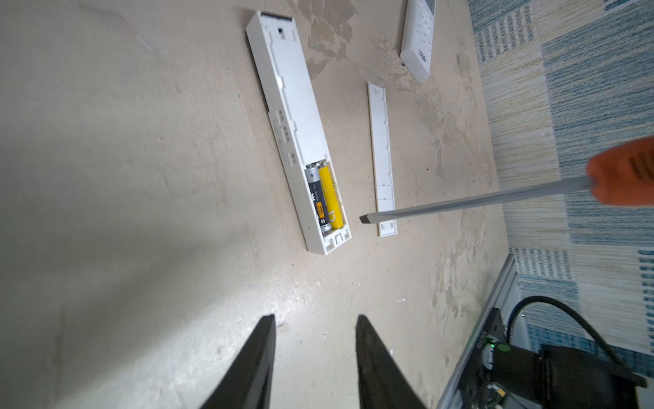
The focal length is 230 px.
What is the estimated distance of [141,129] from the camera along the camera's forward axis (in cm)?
11.6

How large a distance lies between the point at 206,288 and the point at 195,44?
13.4 centimetres

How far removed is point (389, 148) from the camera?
25.0 centimetres

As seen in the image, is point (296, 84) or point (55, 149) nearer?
point (55, 149)

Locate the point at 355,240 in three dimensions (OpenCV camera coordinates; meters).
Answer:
(0.038, 0.037, 0.209)

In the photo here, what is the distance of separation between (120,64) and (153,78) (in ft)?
0.04

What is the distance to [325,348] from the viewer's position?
0.581 feet

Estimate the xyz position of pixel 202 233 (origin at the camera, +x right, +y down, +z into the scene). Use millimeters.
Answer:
(-63, 19, 130)

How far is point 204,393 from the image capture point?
4.87 inches

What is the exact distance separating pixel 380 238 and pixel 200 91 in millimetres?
192

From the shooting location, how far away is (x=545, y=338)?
1.864ft

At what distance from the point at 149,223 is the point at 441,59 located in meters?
0.46

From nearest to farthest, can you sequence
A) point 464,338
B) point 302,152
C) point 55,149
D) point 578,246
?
point 55,149
point 302,152
point 464,338
point 578,246

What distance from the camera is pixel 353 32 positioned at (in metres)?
0.23

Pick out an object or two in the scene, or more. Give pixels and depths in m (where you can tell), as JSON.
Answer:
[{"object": "screwdriver", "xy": [477, 200]}, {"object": "remote control", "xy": [294, 88], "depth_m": 0.152}, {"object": "loose cover", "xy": [380, 158], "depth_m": 0.241}, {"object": "batteries", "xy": [328, 193], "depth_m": 0.164}]

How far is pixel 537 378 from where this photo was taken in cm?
30.6

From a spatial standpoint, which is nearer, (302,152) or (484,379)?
(302,152)

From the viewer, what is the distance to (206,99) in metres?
0.14
